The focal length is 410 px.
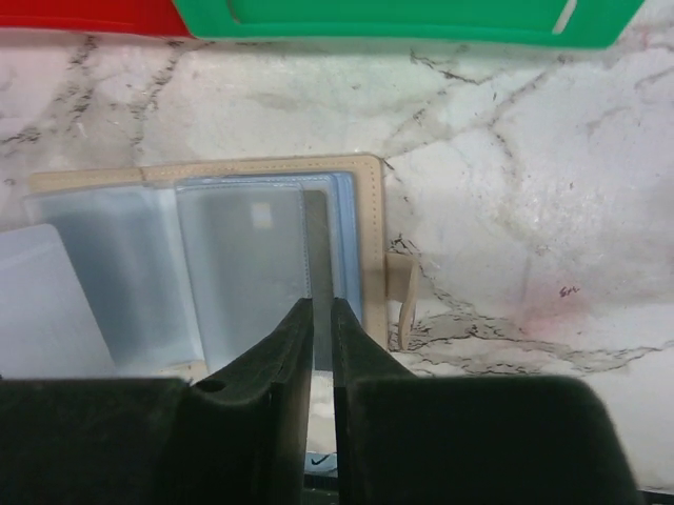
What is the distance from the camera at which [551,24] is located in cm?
10.7

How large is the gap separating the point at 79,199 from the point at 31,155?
0.136ft

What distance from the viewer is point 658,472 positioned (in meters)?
0.195

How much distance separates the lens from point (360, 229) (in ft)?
0.553

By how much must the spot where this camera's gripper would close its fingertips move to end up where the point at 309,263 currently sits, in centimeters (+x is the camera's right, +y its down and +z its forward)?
(-0.7, -1.6, 2.4)

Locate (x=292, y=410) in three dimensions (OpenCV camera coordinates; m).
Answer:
(-0.009, 0.029, 0.078)

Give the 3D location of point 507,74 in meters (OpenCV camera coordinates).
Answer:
(0.059, -0.063, 0.144)

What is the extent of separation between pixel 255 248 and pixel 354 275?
43mm

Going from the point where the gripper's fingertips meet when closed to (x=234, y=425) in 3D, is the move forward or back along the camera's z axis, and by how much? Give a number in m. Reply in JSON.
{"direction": "back", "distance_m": 0.104}

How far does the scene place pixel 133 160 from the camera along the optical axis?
179mm

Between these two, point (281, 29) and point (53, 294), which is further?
point (53, 294)

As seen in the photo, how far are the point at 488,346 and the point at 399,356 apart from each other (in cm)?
4.0

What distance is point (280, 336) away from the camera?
105mm

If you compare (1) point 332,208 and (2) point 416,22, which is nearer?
(2) point 416,22

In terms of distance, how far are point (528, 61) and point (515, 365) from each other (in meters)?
0.126

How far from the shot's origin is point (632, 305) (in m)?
0.167

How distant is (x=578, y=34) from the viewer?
10.8 cm

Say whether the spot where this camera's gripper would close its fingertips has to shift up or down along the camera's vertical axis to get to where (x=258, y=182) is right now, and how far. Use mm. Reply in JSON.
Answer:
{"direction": "up", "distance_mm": 49}

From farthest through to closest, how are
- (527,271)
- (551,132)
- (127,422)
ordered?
(527,271), (551,132), (127,422)

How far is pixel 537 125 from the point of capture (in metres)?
0.148

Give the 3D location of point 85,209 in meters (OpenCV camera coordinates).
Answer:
(-0.107, -0.019, 0.172)

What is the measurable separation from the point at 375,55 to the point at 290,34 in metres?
0.042

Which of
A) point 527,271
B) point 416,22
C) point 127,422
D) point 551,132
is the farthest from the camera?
point 527,271

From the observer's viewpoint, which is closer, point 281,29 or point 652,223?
point 281,29

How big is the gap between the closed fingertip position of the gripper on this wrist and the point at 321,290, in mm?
28

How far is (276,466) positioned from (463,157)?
5.14 inches

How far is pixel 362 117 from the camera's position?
0.157 m
